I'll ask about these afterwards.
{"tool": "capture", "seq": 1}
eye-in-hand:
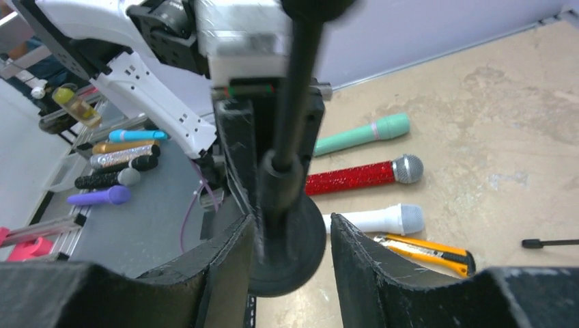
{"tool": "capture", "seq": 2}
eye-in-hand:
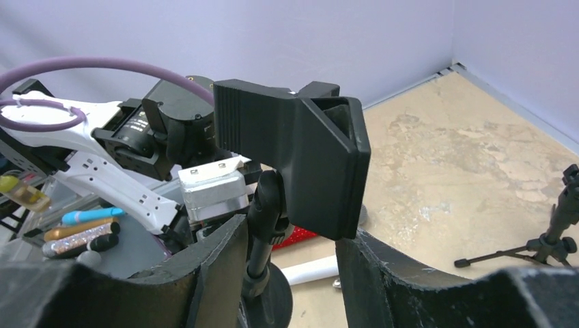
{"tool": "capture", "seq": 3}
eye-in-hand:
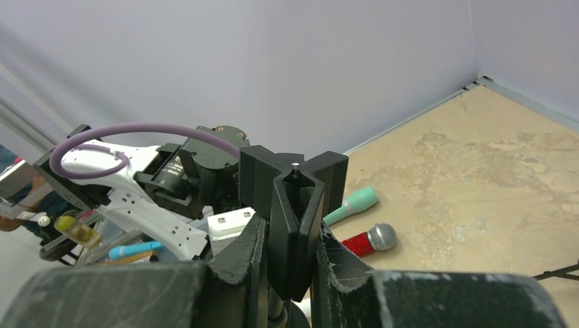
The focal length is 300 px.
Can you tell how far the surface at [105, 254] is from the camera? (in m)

~1.109 m

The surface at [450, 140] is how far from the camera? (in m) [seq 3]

~0.677 m

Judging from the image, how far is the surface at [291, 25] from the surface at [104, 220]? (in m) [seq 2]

~0.739 m

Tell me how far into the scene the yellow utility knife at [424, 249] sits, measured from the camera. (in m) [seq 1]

~0.436 m

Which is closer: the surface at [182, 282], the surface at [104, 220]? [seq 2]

the surface at [182, 282]

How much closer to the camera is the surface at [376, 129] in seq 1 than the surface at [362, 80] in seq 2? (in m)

0.241 m

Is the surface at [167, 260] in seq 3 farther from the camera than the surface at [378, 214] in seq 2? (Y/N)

Y

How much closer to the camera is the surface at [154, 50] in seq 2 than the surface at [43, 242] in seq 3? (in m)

0.836 m

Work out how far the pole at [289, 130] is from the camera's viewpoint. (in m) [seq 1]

~0.135 m

